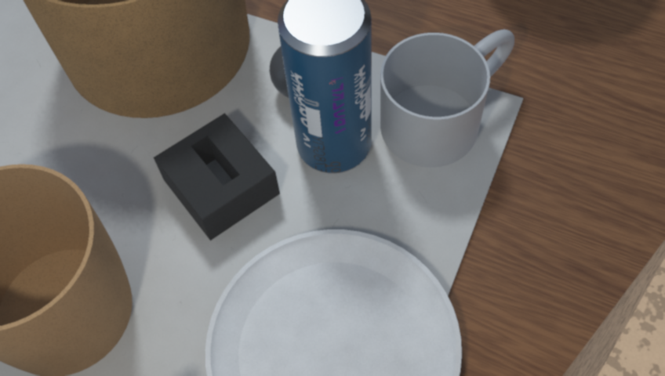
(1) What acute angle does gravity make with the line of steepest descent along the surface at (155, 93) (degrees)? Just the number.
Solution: 1
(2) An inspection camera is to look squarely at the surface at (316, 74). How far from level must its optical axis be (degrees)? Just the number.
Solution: 0
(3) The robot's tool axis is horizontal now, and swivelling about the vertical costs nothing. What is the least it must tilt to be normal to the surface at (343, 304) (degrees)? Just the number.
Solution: 90
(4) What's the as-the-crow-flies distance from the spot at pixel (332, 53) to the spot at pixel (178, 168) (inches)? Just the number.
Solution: 5.8
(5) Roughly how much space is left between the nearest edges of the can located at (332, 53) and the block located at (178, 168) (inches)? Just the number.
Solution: 1.1
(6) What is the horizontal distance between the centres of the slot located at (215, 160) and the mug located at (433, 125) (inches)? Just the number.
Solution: 6.0
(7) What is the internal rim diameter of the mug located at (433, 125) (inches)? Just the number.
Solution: 2.6
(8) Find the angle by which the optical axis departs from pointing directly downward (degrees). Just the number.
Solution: 30
